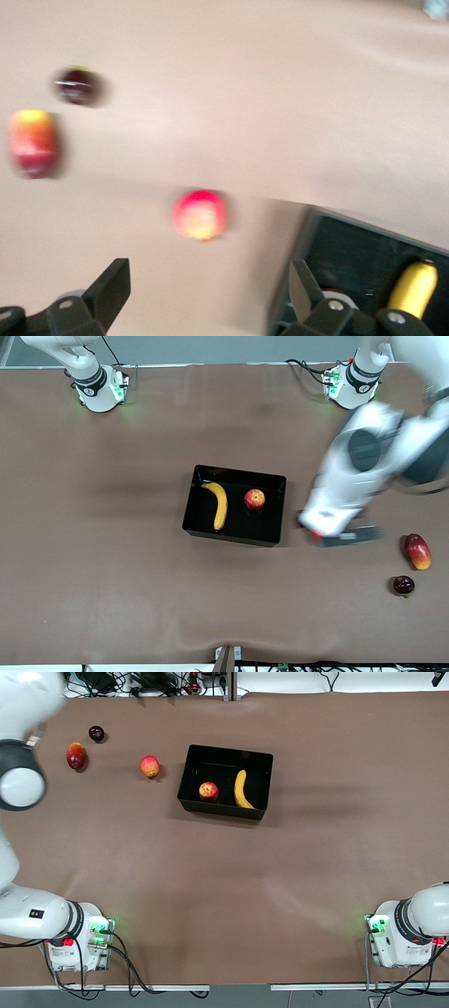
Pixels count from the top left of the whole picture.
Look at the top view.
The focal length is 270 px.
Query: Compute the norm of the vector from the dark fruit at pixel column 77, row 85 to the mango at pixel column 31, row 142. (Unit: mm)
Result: 125mm
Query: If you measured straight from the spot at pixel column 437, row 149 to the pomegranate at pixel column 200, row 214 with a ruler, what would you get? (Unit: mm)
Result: 387mm
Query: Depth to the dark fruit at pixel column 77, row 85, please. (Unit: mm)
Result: 435mm
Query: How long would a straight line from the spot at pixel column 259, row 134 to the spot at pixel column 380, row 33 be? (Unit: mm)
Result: 242mm
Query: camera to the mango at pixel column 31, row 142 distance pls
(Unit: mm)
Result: 450mm
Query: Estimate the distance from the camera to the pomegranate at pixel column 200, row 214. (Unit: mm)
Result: 407mm
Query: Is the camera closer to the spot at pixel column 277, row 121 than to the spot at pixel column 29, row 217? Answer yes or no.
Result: yes
